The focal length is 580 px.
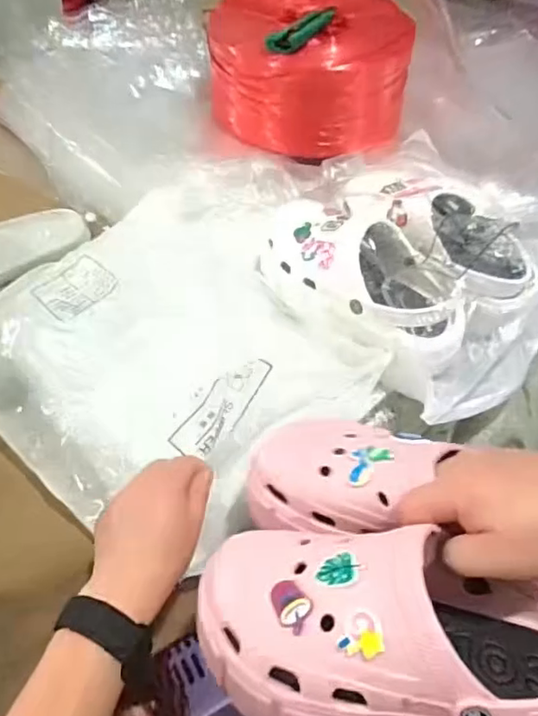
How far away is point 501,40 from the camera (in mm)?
832

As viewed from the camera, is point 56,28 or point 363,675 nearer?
point 363,675

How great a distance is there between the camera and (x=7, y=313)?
0.574 m

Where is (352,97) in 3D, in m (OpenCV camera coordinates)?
(0.108, -0.338, 0.760)

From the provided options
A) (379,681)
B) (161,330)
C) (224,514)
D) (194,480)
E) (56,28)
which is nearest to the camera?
(379,681)

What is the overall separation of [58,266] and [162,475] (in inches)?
11.34

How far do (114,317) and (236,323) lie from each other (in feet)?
0.413

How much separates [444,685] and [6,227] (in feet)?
2.182

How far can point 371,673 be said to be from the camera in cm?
31.3

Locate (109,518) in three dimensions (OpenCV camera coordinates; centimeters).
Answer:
(-12.0, 12.0, 43.1)

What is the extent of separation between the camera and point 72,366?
0.567 m

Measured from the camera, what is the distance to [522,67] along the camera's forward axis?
31.78 inches

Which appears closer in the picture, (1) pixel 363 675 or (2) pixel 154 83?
(1) pixel 363 675

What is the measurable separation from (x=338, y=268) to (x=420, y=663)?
1.178 feet

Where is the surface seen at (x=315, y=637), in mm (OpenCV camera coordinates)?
(26, 157, 325)

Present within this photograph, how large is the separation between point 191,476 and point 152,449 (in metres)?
0.094

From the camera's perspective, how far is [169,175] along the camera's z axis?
701mm

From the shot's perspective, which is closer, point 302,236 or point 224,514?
point 224,514

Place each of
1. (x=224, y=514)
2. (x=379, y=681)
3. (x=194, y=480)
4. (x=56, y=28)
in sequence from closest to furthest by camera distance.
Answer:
(x=379, y=681)
(x=194, y=480)
(x=224, y=514)
(x=56, y=28)

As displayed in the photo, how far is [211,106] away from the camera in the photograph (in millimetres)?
850

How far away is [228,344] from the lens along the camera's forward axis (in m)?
0.597

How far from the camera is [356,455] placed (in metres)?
0.412

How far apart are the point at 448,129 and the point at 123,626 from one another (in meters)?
0.759
